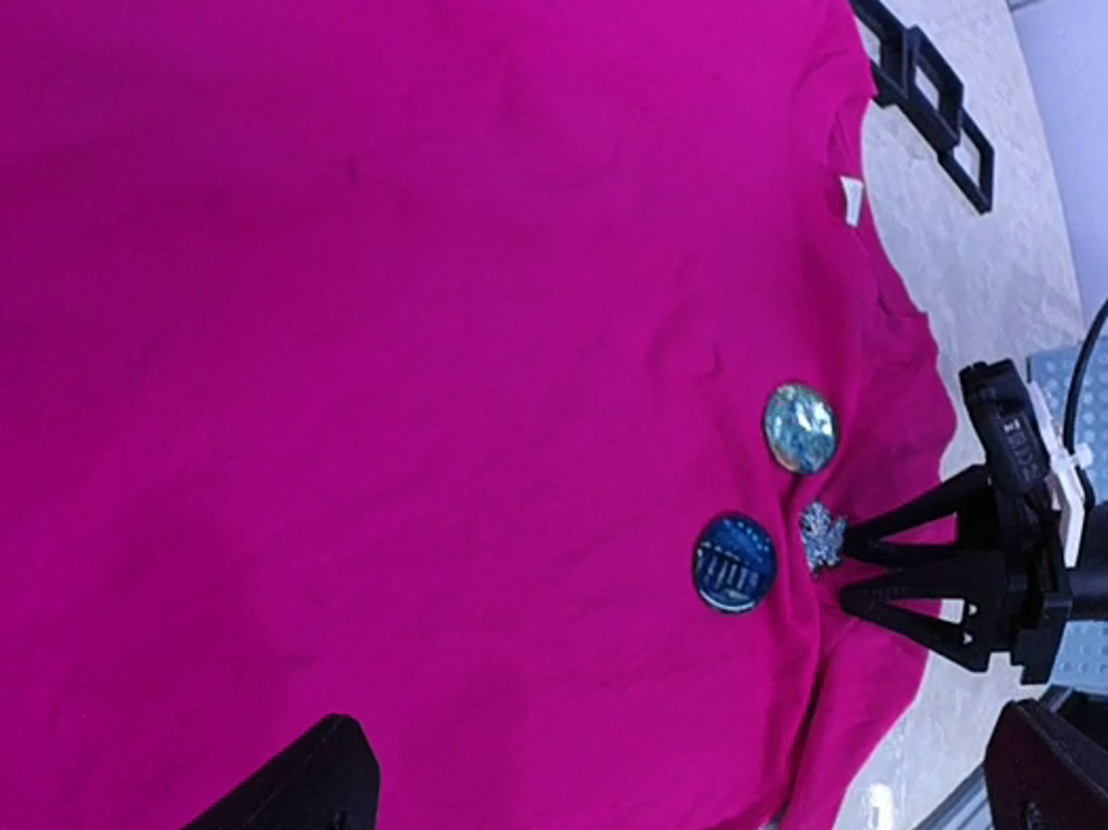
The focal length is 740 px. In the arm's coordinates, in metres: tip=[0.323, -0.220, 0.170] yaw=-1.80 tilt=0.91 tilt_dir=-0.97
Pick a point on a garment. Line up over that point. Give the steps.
Garment: pixel (426, 239)
Going straight down, the gripper lands at: (341, 615)
Gap right in the image ≈ 0.021 m
Gap up in the image ≈ 0.128 m
Image right, in the arm's axes = (cos(yaw), sin(yaw)) = (cos(-1.80), sin(-1.80)) = (-0.227, -0.974)
Image up, in the arm's axes = (-sin(yaw), cos(yaw)) = (0.974, -0.227)
Move = gap right × image right + gap up × image up = 0.021 × (-0.227, -0.974) + 0.128 × (0.974, -0.227) = (0.120, -0.050) m
Goal = tip + move = (0.323, -0.220) + (0.120, -0.050) = (0.443, -0.270) m
Distance to move = √(0.120² + (-0.050)²) = 0.130 m
Lined up already (within 0.02 m)? 0.130 ≥ 0.02, so no
